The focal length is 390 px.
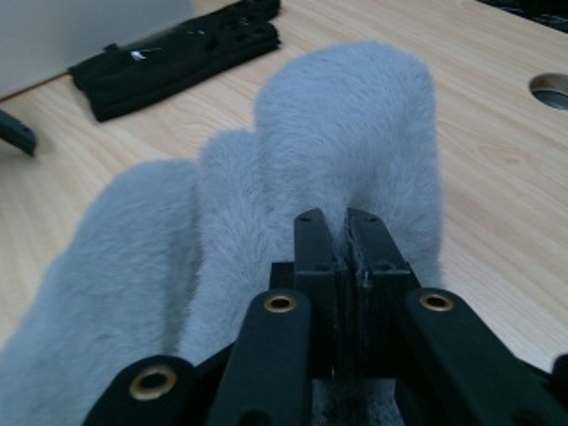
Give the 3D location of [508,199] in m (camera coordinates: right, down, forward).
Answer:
(0.144, -0.009, 0.240)

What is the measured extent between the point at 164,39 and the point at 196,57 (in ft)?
0.158

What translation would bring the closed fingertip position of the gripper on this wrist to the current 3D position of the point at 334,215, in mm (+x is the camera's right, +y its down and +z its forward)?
(3, -6, 19)

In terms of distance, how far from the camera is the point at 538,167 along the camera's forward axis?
0.831 ft

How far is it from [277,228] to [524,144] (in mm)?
226

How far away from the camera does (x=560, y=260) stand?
212mm

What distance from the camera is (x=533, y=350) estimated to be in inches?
7.26

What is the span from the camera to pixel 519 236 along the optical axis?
223 millimetres

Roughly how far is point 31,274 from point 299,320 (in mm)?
229

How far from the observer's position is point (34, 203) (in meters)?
0.271

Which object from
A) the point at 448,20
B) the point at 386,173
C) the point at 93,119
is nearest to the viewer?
the point at 386,173

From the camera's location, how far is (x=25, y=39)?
0.334 metres

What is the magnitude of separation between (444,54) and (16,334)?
0.369 metres

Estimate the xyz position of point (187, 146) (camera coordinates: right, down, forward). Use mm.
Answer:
(-72, -50, 293)

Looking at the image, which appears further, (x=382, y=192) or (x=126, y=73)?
(x=126, y=73)

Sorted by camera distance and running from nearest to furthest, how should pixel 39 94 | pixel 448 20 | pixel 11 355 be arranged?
1. pixel 11 355
2. pixel 39 94
3. pixel 448 20

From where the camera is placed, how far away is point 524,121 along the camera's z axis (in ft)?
0.921

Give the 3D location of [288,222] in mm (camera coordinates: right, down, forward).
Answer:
(2, 3, 133)

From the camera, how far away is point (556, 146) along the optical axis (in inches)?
10.37

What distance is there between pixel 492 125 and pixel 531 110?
3.7 centimetres

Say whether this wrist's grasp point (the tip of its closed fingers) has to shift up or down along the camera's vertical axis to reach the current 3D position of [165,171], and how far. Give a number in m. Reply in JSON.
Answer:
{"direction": "up", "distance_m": 0.031}

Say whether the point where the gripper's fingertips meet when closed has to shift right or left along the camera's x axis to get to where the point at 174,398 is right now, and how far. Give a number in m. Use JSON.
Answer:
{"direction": "left", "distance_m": 0.029}

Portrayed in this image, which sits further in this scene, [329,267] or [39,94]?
[39,94]

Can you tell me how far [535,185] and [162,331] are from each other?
9.49 inches

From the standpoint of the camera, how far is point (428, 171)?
0.149m

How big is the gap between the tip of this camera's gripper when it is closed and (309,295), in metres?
0.038

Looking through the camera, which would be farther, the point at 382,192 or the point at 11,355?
the point at 11,355
